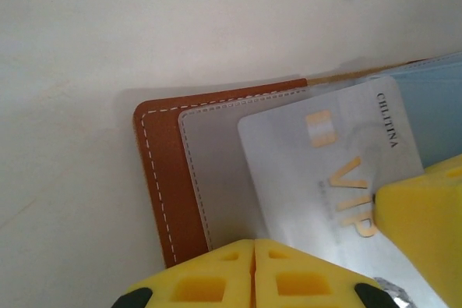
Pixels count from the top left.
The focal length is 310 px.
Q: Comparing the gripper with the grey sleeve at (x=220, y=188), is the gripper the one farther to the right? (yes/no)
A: yes
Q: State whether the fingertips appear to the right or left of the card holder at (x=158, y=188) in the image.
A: right
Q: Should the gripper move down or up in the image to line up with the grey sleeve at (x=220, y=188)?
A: up
